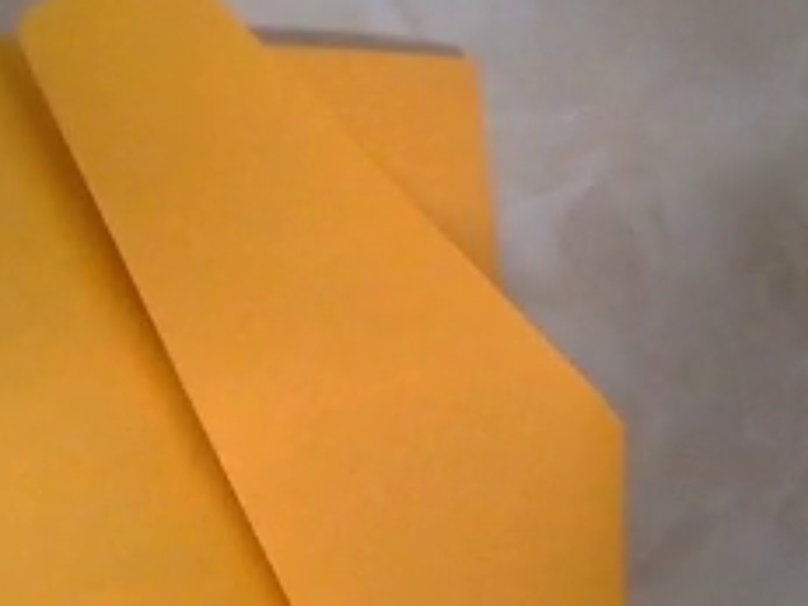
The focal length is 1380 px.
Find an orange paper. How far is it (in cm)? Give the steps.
Location: (424, 467)
Opposite edges: (280, 583), (611, 417)
Size in pixels = √((611 − 280)² + (583 − 417)²) = 370 px
Physical size ≈ 5.4 cm
Distance from the camera = focal length × physical size ÷ size in pixels = 1380 × 5.4 ÷ 370 = 20.1 cm
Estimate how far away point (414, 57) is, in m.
0.22
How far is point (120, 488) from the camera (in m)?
0.18
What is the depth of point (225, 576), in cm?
18.9
